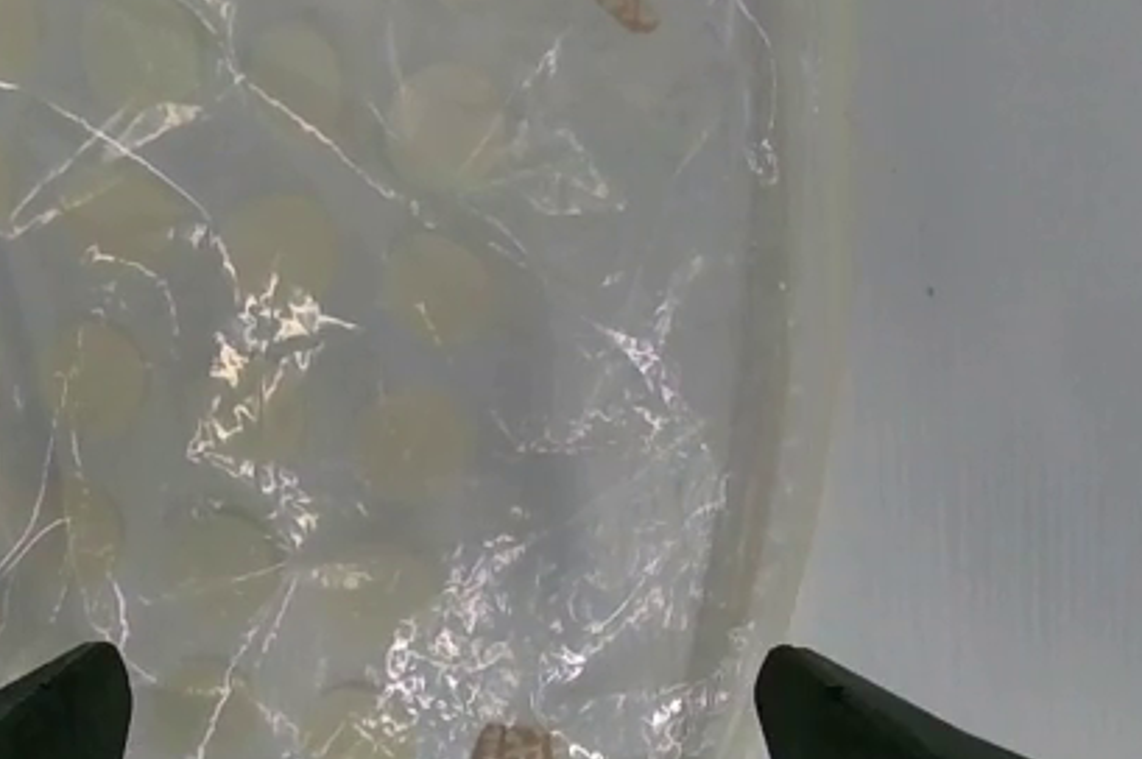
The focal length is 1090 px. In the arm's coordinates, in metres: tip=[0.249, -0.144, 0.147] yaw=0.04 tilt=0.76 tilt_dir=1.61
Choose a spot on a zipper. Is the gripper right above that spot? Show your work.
Zipper: at (797, 277)
Going straight down, the gripper lands at: (455, 559)
Offset right in the image ≈ 0.086 m
Offset up in the image ≈ 0.074 m
Image right, in the arm's axes = (cos(yaw), sin(yaw)) = (cos(0.04), sin(0.04)) = (0.999, 0.040)
Image up, in the arm's axes = (-sin(yaw), cos(yaw)) = (-0.040, 0.999)
Move = offset right × image right + offset up × image up = 0.086 × (0.999, 0.040) + 0.074 × (-0.040, 0.999) = (0.083, 0.077) m
New position = tip + move = (0.249, -0.144) + (0.083, 0.077) = (0.332, -0.067) m
Distance to move = √(0.083² + 0.077²) = 0.113 m
Lined up (within 0.02 m)? 0.113 ≥ 0.02, so no
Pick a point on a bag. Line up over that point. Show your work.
Bag: at (297, 366)
Going straight down, the gripper lands at: (455, 559)
Offset right in the image ≈ -0.041 m
Offset up in the image ≈ 0.050 m
Image right, in the arm's axes = (cos(yaw), sin(yaw)) = (cos(0.04), sin(0.04)) = (0.999, 0.040)
Image up, in the arm's axes = (-sin(yaw), cos(yaw)) = (-0.040, 0.999)
Move = offset right × image right + offset up × image up = -0.041 × (0.999, 0.040) + 0.050 × (-0.040, 0.999) = (-0.043, 0.048) m
New position = tip + move = (0.249, -0.144) + (-0.043, 0.048) = (0.206, -0.096) m
Distance to move = √((-0.043)² + 0.048²) = 0.064 m
Already lined up (within 0.02 m)? 0.064 ≥ 0.02, so no
